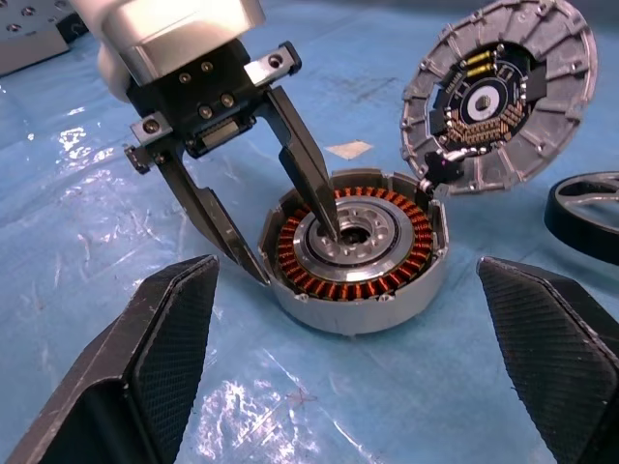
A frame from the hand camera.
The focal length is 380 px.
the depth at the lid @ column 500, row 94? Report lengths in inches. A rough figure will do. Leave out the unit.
6
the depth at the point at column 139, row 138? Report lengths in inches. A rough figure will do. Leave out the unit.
6
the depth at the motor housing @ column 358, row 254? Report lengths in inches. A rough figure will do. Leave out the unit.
7
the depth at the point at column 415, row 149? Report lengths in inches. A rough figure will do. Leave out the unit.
8
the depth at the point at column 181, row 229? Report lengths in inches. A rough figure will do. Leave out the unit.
10
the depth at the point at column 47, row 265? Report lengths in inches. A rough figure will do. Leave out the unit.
10
